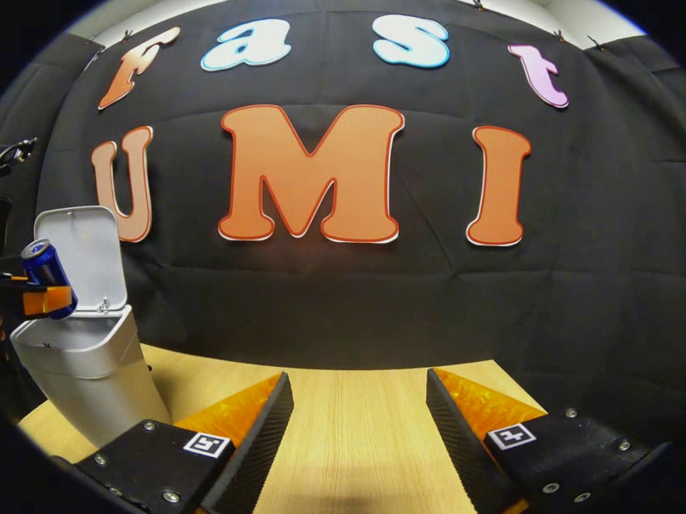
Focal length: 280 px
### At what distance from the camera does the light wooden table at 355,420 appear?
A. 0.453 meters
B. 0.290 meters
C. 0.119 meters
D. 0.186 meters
A

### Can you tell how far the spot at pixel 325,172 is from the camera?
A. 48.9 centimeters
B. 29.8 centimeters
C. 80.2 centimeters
A

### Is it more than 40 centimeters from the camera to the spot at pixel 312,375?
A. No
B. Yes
B

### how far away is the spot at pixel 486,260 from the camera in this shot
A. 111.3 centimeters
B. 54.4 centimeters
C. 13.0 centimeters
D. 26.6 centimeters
B

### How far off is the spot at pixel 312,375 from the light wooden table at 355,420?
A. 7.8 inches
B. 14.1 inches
A

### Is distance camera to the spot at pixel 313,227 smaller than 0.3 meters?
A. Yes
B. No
B

